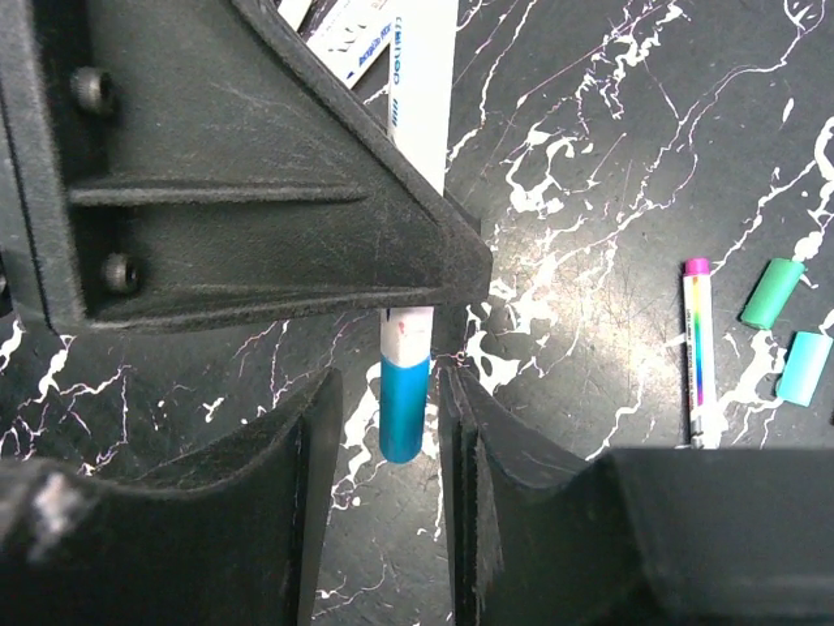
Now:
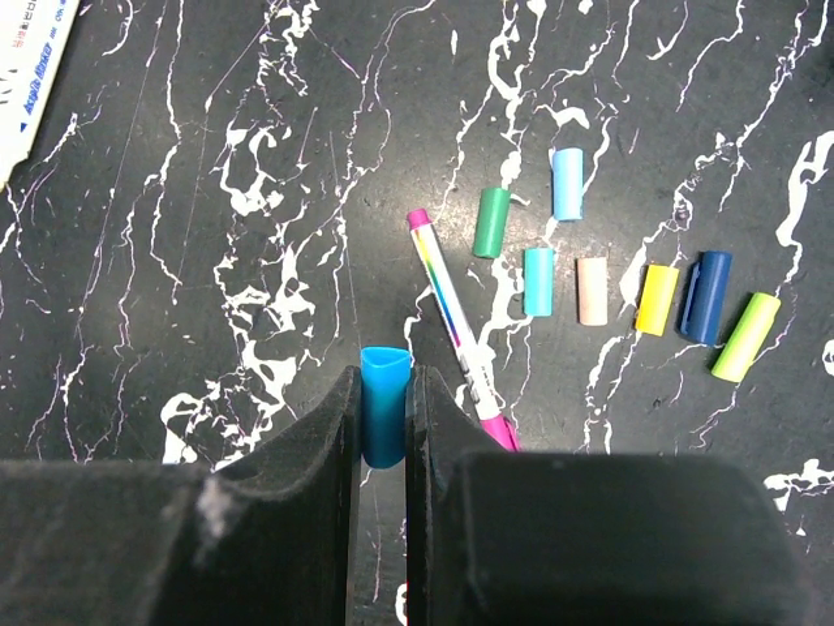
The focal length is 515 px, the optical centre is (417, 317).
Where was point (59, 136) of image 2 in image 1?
[373, 91]
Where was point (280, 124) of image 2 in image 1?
[584, 139]
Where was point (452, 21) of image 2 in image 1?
[793, 89]
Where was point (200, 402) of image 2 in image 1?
hidden
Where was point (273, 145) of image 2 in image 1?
[570, 155]
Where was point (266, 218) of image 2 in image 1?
[539, 220]
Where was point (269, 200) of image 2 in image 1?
[548, 204]
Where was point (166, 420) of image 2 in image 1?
[370, 378]
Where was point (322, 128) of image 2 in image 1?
[624, 154]
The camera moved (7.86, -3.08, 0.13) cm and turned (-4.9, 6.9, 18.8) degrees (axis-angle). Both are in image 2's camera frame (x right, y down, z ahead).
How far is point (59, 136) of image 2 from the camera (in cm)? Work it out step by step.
Match in image 1: (373, 91)
Lens distortion: small
With the camera's turn undone = (373, 91) rotated by (4.9, -6.9, -18.8) degrees = (224, 69)
Shift in x = 224 - 59 = 165 px
Pixels from centre = 224 - 417 = -193 px
Depth = (focal length × move right - pixels from centre × move ahead) / shift = (515 × 7.86 - (-193) × 0.13) / 165 = (4047.9 - (-25.09)) / 165 = 4072.99 / 165 = 24.7 cm
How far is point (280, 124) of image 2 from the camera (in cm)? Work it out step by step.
Match in image 1: (584, 139)
Lens distortion: small
With the camera's turn undone = (584, 139) rotated by (4.9, -6.9, -18.8) degrees = (450, 58)
Shift in x = 450 - 280 = 170 px
Pixels from centre = 450 - 417 = 33 px
Depth = (focal length × move right - pixels from centre × move ahead) / shift = (515 × 7.86 - 33 × 0.13) / 170 = (4047.9 - 4.29) / 170 = 4043.61 / 170 = 23.8 cm
